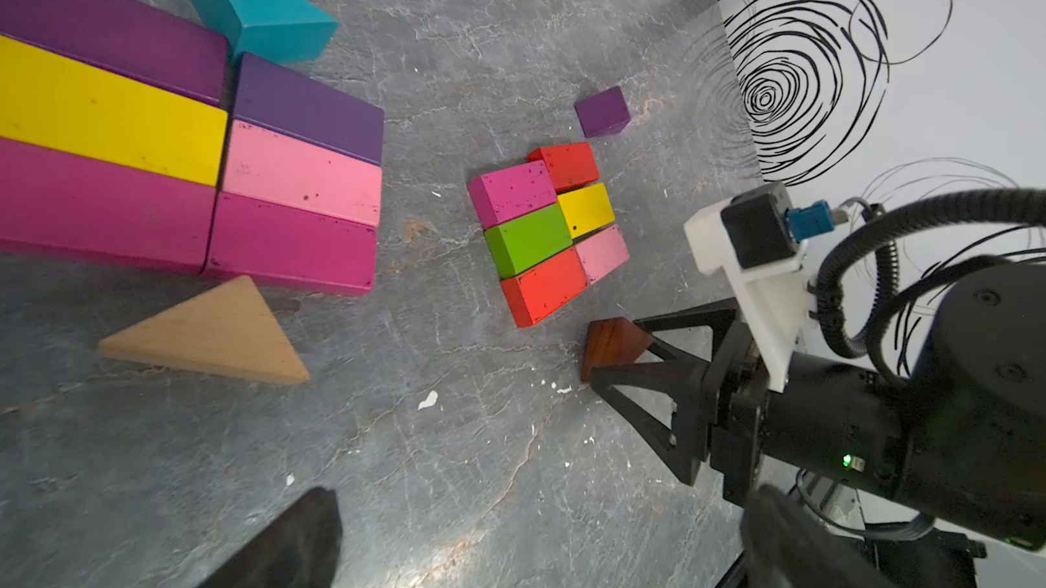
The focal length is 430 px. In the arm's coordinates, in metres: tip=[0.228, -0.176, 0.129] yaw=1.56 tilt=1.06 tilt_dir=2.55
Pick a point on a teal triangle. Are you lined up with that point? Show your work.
Teal triangle: pixel (248, 6)
Spot straight below the gripper: (329, 469)
Offset right in the picture ≈ -0.066 m
Offset up in the picture ≈ 0.158 m
Picture right, in the arm's axes = (cos(yaw), sin(yaw)) = (cos(1.56), sin(1.56)) = (0.011, 1.000)
Picture up, in the arm's axes = (-sin(yaw), cos(yaw)) = (-1.000, 0.011)
Move = offset right × picture right + offset up × picture up = -0.066 × (0.011, 1.000) + 0.158 × (-1.000, 0.011) = (-0.159, -0.064) m
Target = tip + move = (0.228, -0.176) + (-0.159, -0.064) = (0.069, -0.240) m
Distance to move = √((-0.159)² + (-0.064)²) = 0.171 m
Lined up (within 0.02 m)? 0.171 ≥ 0.02, so no
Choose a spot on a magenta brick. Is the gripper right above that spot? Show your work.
Magenta brick: pixel (510, 192)
Spot straight below the gripper: (329, 469)
Offset right in the picture ≈ 0.079 m
Offset up in the picture ≈ 0.142 m
Picture right, in the arm's axes = (cos(yaw), sin(yaw)) = (cos(1.56), sin(1.56)) = (0.011, 1.000)
Picture up, in the arm's axes = (-sin(yaw), cos(yaw)) = (-1.000, 0.011)
Move = offset right × picture right + offset up × picture up = 0.079 × (0.011, 1.000) + 0.142 × (-1.000, 0.011) = (-0.141, 0.081) m
Target = tip + move = (0.228, -0.176) + (-0.141, 0.081) = (0.087, -0.095) m
Distance to move = √((-0.141)² + 0.081²) = 0.163 m
Lined up (within 0.02 m)? 0.163 ≥ 0.02, so no
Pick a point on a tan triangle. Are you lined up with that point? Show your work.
Tan triangle: pixel (217, 334)
Spot straight below the gripper: (329, 469)
Offset right in the picture ≈ -0.051 m
Offset up in the picture ≈ 0.041 m
Picture right, in the arm's axes = (cos(yaw), sin(yaw)) = (cos(1.56), sin(1.56)) = (0.011, 1.000)
Picture up, in the arm's axes = (-sin(yaw), cos(yaw)) = (-1.000, 0.011)
Move = offset right × picture right + offset up × picture up = -0.051 × (0.011, 1.000) + 0.041 × (-1.000, 0.011) = (-0.042, -0.051) m
Target = tip + move = (0.228, -0.176) + (-0.042, -0.051) = (0.186, -0.227) m
Distance to move = √((-0.042)² + (-0.051)²) = 0.066 m
Lined up (within 0.02 m)? 0.066 ≥ 0.02, so no
